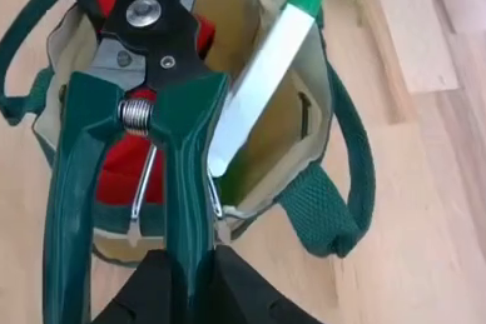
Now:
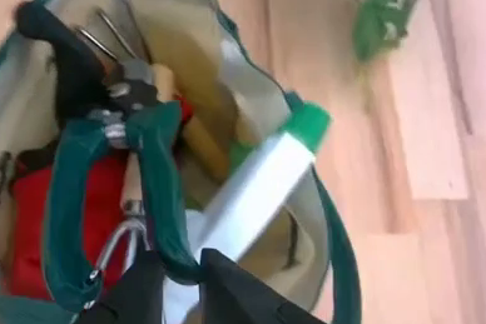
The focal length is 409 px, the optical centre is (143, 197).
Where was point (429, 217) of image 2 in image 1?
[424, 107]
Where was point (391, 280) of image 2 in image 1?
[398, 163]
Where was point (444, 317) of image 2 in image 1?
[448, 190]
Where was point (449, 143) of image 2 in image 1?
[436, 43]
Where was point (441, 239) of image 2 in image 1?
[438, 124]
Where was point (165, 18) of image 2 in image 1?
out of view
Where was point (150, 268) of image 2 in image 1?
on the gripper
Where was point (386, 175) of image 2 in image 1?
[383, 76]
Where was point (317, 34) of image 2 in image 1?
out of view
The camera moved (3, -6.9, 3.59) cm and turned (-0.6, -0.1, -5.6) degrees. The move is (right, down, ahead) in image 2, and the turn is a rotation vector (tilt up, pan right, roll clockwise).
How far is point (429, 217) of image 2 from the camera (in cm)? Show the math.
In image 1: (424, 107)
Lens distortion: small
Corrected for the turn = (424, 107) rotated by (0.6, 0.1, 5.6) degrees = (433, 130)
Disparity in y = 130 - 217 = -87 px
Pixels from centre = 130 - 197 = -67 px
Depth = (focal length * move down - pixels from centre * move ahead) / disparity = (409 * (-6.9) - (-67) * 3.59) / (-87) = (-2822.1 - (-240.53)) / (-87) = -2581.57 / (-87) = 29.7 cm
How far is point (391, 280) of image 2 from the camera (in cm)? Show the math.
In image 1: (398, 163)
Lens distortion: small
Corrected for the turn = (398, 163) rotated by (0.6, 0.1, 5.6) degrees = (401, 184)
Disparity in y = 184 - 280 = -96 px
Pixels from centre = 184 - 197 = -13 px
Depth = (focal length * move down - pixels from centre * move ahead) / disparity = (409 * (-6.9) - (-13) * 3.59) / (-96) = (-2822.1 - (-46.67)) / (-96) = -2775.43 / (-96) = 28.9 cm
